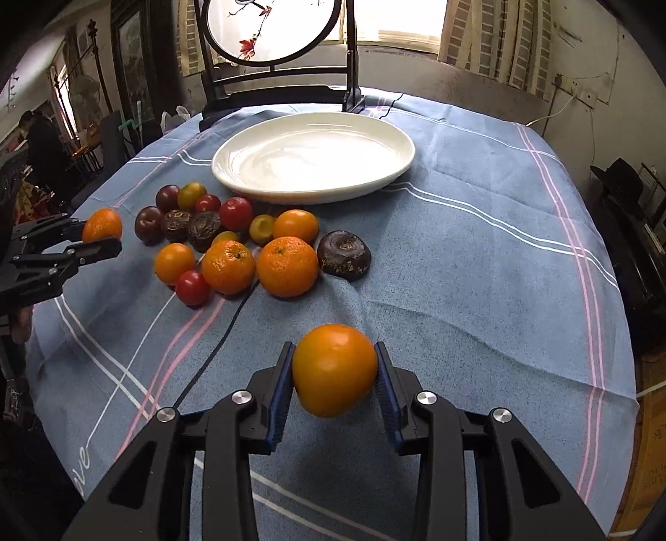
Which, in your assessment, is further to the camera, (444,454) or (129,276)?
(129,276)

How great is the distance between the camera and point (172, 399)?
0.141m

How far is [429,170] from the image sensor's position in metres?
0.310

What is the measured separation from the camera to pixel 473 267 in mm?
204

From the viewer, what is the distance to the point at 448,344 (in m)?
0.163

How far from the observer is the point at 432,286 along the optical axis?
7.65 inches

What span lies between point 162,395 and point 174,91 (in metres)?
1.800

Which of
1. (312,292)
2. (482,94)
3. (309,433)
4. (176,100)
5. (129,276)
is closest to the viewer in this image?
(309,433)

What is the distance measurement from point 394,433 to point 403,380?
0.085ft

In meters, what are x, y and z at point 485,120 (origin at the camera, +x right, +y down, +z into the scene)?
(0.367, -0.371, 0.471)

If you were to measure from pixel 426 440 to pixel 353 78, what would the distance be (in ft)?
1.758

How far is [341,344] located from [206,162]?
1.296 feet

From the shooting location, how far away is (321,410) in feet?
0.323

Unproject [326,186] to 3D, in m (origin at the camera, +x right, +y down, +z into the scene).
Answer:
(-0.007, -0.093, 0.276)

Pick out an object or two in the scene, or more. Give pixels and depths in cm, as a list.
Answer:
- smooth orange fruit [335,370]: 9.6 cm

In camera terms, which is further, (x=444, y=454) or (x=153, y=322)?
(x=153, y=322)

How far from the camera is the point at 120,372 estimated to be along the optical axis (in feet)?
0.494

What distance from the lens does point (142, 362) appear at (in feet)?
0.517
